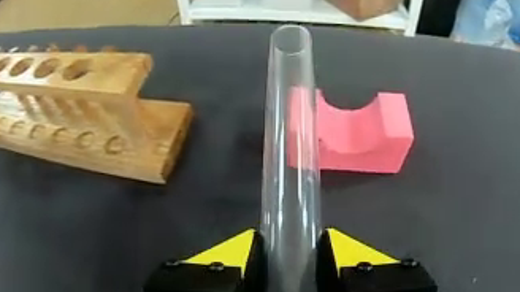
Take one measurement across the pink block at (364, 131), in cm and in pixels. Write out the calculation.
Real size ≈ 4.7 cm
Edge pixels: (363, 172), (365, 105)
Apparent size = sqrt((365 - 363)^2 + (172 - 105)^2) = 67 px
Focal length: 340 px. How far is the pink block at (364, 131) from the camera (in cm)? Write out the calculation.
Distance = focal length * real size / apparent size = 340 * 4.7 / 67 = 23.9 cm
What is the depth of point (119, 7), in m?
1.928
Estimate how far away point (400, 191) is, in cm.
22.2
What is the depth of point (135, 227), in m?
0.191
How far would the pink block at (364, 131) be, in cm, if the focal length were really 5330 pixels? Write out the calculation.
Distance = focal length * real size / apparent size = 5330 * 4.7 / 67 = 373.9 cm
